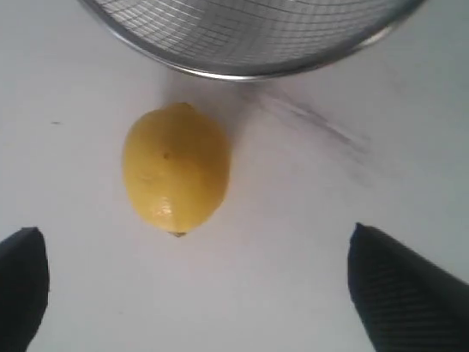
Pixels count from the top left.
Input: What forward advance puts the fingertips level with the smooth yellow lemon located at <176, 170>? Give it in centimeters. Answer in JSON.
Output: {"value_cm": 8.0}
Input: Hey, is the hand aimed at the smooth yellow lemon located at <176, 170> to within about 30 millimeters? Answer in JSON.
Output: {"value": true}
